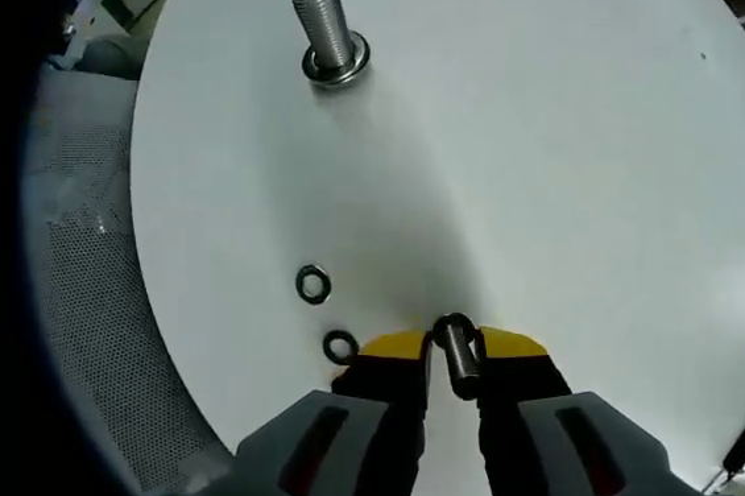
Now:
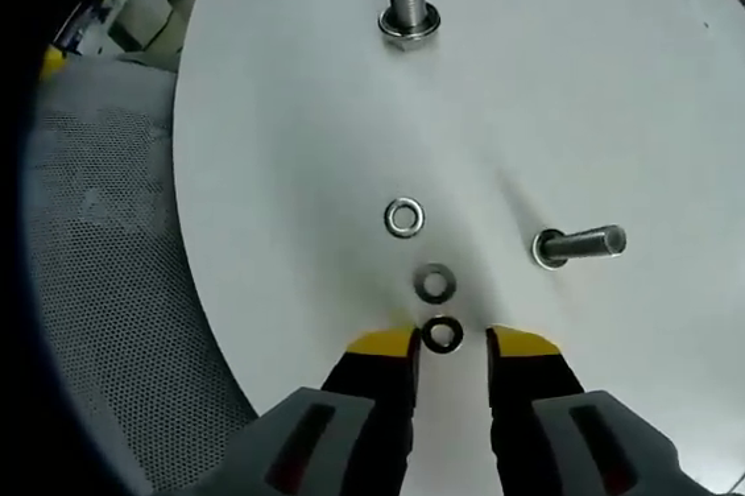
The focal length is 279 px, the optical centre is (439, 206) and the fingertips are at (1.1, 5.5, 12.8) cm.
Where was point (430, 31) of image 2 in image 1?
[356, 70]
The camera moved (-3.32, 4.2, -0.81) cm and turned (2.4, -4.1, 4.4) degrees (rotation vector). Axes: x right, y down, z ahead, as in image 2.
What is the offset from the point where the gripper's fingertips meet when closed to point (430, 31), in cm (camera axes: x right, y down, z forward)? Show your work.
In image 1: (356, 70)
Lens distortion: too large to triangulate
Estimated depth ≈ 14.0 cm
Right of the camera ≈ -0.5 cm
Down from the camera ≈ -10.3 cm
From the fingertips = (right, down, depth) − fingertips = (-0.5, -10.3, 14.0) − (1.1, 5.5, 12.8) = (-1.6, -15.8, 1.2) cm
Would closing now pinch that exact spot? no
